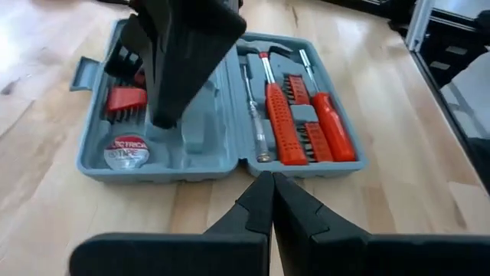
how wide the tape roll is? (in cm) Roughly is fine. Don't use digits.
three centimetres
dist the tape roll at [125, 150] to the case at [222, 162]? (in cm) Roughly is fine. Don't use digits.
eight centimetres
